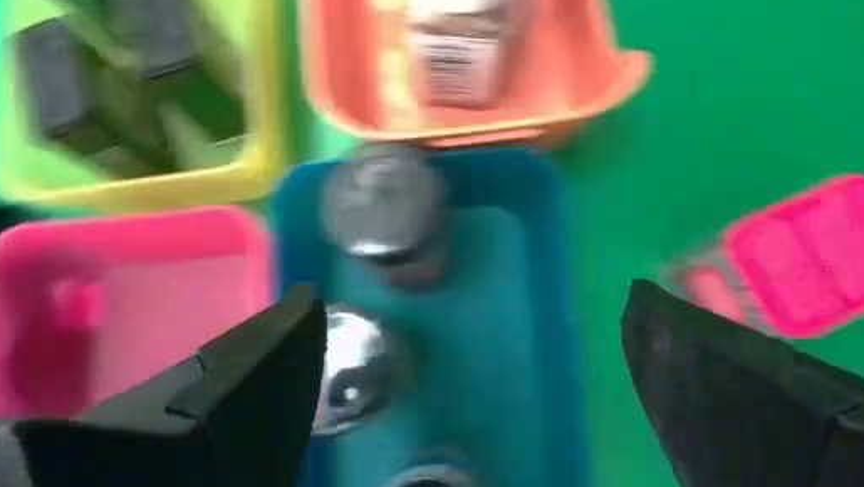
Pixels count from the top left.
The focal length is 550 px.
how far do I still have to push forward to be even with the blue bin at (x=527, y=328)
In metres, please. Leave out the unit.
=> 0.148
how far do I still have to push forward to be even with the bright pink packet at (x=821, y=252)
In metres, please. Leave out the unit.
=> 0.093
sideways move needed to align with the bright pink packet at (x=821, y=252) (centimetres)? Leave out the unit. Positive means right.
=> 14.1
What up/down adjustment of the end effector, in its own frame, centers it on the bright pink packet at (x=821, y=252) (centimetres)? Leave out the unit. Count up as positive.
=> -2.7
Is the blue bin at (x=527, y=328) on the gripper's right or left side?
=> right
